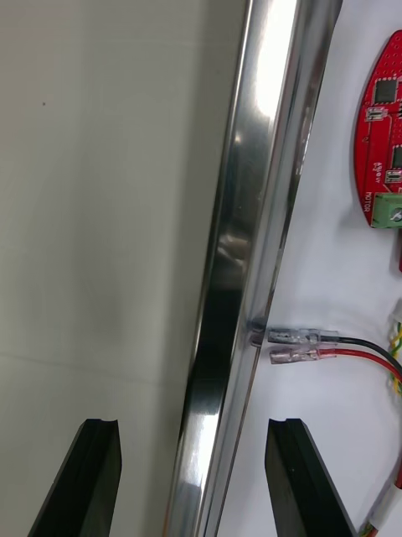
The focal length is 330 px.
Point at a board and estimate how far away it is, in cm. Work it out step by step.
Pixel: (380, 135)
Edges: (377, 59), (377, 227)
Size in pixels = 227 − 59 = 168 px
Real size ≈ 4.7 cm
Distance from the camera = focal length × real size ÷ size in pixels = 330 × 4.7 ÷ 168 = 9.2 cm
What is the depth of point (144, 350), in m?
0.12
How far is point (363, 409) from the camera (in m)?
0.12
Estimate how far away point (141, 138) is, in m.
0.10
